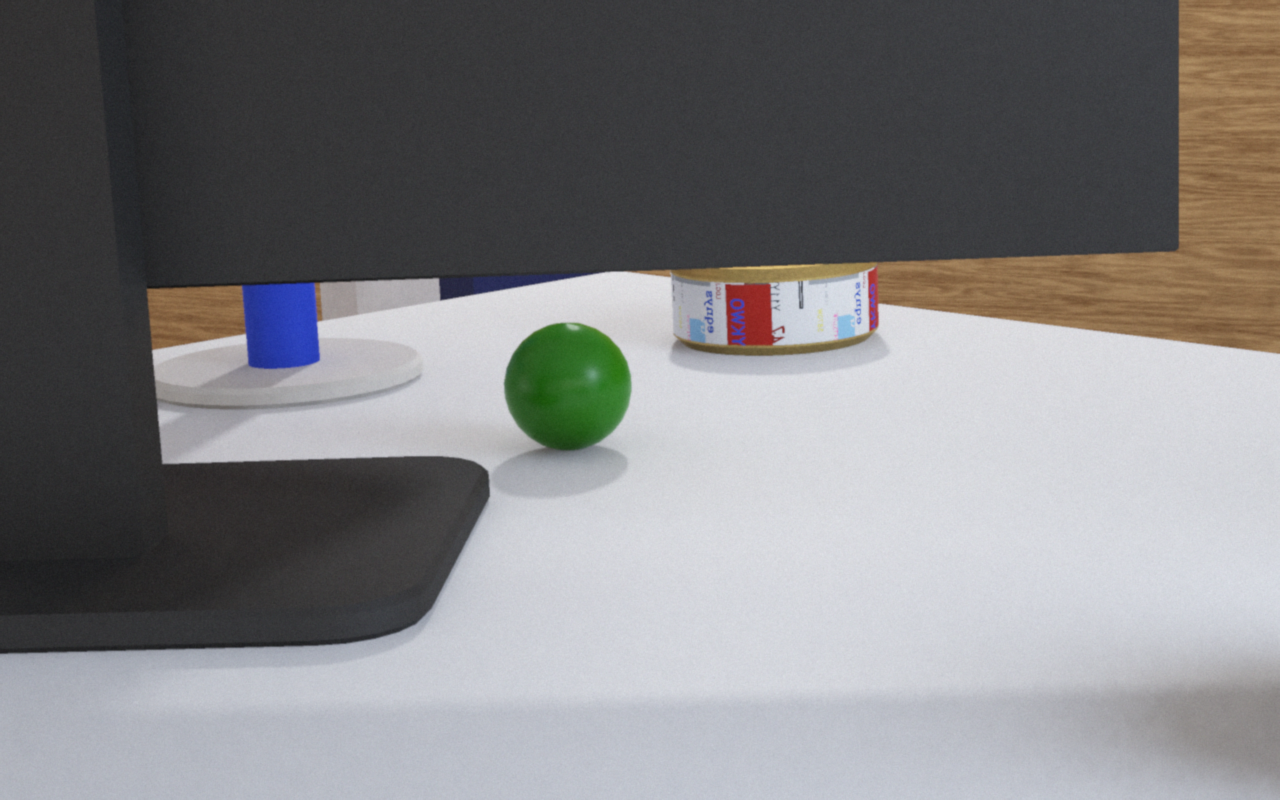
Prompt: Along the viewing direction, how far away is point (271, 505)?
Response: 691 mm

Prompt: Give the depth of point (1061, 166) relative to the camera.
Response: 629 mm

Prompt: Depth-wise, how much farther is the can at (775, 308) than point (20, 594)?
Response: 324 mm

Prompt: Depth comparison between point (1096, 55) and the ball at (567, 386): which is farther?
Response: The ball at (567, 386)

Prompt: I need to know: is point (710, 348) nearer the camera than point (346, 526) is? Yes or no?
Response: No

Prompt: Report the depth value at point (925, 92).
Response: 627 mm

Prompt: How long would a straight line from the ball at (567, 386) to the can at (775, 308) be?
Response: 186 mm

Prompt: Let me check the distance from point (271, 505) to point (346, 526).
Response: 39 mm

